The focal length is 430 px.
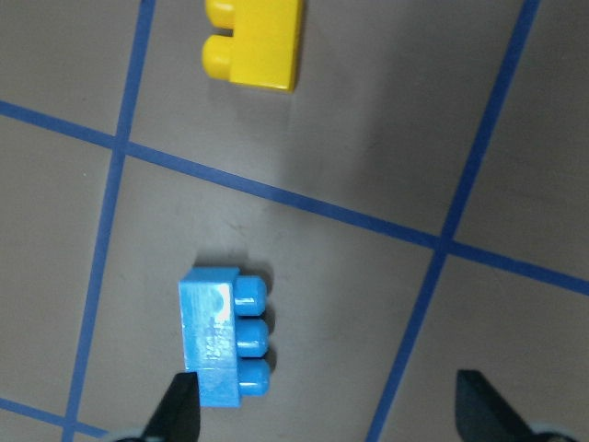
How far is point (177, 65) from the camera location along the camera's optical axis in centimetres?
28.9

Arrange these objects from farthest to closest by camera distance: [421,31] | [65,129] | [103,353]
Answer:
[103,353], [65,129], [421,31]

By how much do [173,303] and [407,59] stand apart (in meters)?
0.242

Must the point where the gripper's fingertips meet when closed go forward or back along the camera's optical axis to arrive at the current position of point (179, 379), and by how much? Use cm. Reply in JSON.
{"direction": "back", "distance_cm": 2.3}

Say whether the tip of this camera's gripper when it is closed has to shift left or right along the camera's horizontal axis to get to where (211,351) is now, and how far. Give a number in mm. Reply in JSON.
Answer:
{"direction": "left", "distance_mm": 72}

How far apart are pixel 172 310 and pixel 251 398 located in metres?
0.095

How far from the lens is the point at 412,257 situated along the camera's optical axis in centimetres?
30.8

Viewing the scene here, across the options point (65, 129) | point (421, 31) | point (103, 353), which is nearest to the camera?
point (421, 31)

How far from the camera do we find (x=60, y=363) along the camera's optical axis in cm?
34.3

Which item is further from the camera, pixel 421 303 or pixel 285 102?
pixel 421 303

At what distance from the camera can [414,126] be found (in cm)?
28.8

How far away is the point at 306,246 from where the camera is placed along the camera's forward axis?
31.1 cm

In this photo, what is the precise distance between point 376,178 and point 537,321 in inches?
6.32

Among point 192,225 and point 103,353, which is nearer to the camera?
point 192,225

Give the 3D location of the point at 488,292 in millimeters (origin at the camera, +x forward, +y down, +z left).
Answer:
(310, 51, -139)

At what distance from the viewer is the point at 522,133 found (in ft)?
0.934

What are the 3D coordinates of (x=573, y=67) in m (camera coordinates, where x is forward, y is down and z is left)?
(0.274, -0.100, -0.179)

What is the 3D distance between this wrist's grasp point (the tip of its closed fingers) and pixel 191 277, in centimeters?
16.3

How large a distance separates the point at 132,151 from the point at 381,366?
24.4 cm

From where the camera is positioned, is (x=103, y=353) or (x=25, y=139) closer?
(x=25, y=139)

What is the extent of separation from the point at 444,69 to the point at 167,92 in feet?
0.612

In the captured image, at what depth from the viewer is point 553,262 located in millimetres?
303

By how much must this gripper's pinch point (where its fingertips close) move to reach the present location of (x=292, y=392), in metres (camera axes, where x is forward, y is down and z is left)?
(0.179, 0.077, 0.016)

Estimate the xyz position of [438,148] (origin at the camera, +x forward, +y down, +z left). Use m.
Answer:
(0.290, -0.050, -0.096)

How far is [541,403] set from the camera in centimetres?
32.7

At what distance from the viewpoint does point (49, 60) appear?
0.291 meters

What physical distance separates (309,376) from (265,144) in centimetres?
18.2
